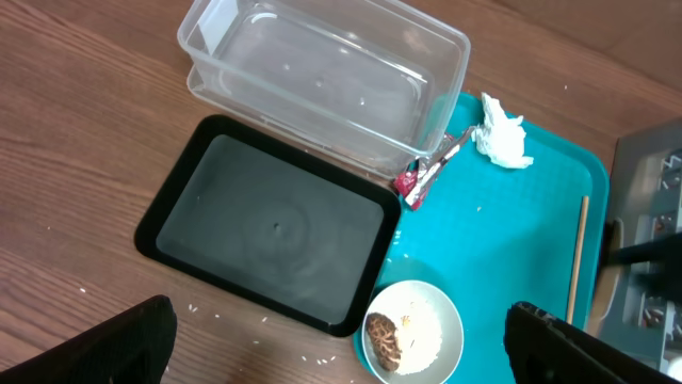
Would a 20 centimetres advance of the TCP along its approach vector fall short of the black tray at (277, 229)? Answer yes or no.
Yes.
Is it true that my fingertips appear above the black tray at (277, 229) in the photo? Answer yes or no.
No.
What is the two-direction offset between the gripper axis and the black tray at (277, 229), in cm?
It's 8.0 centimetres left and 15.8 centimetres down in the gripper's frame.
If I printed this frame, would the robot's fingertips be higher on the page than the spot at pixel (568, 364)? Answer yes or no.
Yes.
